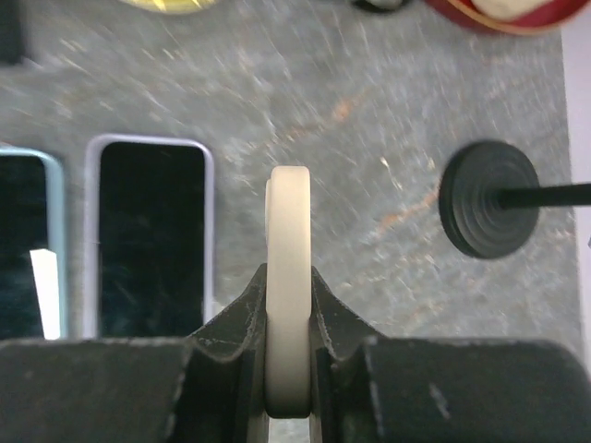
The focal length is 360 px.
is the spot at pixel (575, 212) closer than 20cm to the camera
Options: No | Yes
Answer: No
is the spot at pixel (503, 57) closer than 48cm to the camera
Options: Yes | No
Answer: Yes
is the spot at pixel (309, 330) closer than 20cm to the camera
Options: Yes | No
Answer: Yes
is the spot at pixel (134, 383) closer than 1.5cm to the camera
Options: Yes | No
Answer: No
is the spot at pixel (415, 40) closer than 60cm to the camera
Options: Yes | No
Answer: Yes
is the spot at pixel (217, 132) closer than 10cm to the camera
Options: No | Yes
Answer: No
